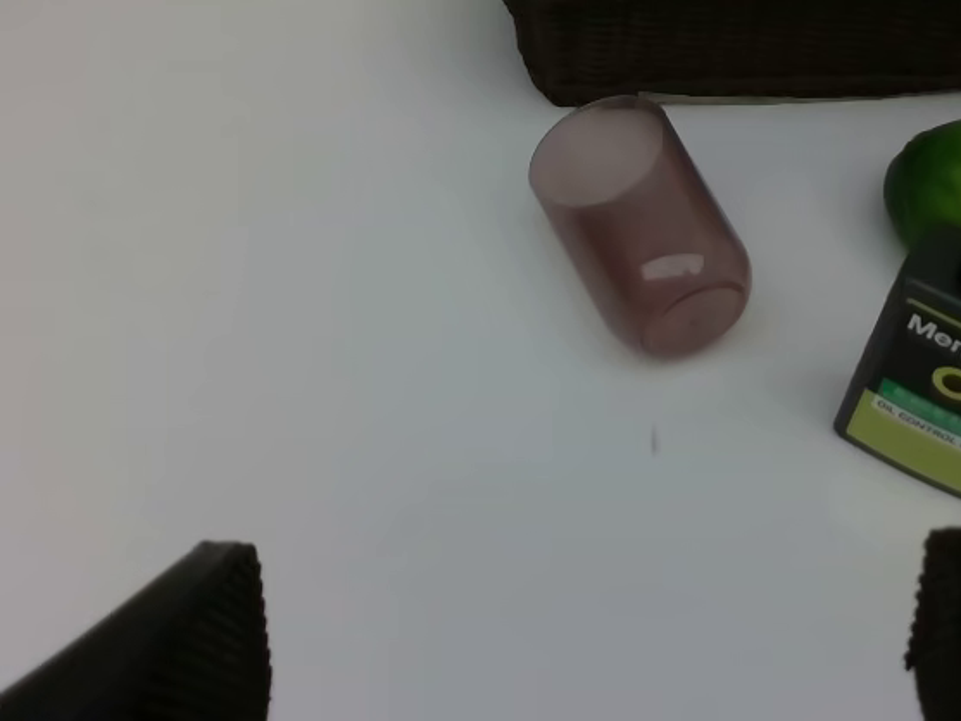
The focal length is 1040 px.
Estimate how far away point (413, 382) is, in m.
0.435
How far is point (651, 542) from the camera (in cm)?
39.5
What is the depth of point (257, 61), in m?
0.548
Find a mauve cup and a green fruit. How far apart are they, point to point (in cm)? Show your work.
Mauve cup: at (653, 247), depth ≈ 40.4 cm
Green fruit: at (949, 176), depth ≈ 44.2 cm
Difference across the image ≈ 13.2 cm
Depth difference = 44.2 - 40.4 = 3.8 cm
Distance = √(difference across the image² + depth difference²) = √(13.2² + 3.8²) = 13.7 cm
